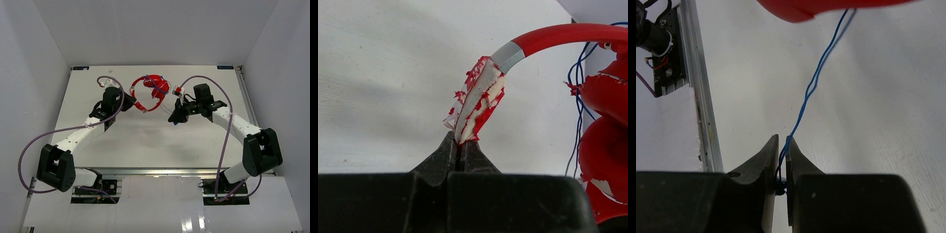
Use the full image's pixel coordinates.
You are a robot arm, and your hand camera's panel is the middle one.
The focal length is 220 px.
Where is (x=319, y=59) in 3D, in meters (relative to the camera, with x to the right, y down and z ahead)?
(-0.171, -0.064, 0.236)

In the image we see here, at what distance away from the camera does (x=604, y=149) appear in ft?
0.541

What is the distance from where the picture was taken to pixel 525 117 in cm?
48.9

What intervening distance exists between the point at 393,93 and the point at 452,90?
0.098 meters

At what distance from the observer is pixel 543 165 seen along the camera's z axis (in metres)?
0.538

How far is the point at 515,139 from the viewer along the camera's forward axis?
465mm

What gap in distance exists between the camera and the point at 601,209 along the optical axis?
0.184 metres

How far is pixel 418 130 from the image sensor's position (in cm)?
31.5

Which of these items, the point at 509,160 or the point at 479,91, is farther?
the point at 509,160

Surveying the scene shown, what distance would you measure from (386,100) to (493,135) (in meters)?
0.215

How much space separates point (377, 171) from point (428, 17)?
23.2cm

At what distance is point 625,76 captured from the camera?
12.7 cm

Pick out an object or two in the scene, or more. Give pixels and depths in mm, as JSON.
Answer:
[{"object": "red ear cups", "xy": [619, 120], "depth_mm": 133}, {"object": "headband", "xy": [483, 96], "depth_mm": 112}]

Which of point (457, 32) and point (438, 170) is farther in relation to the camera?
point (457, 32)

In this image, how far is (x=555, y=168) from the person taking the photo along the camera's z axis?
22.76 inches

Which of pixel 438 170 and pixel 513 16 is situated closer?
pixel 438 170

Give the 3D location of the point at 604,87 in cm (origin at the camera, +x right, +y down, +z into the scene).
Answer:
(8.0, -1.8, 13.1)
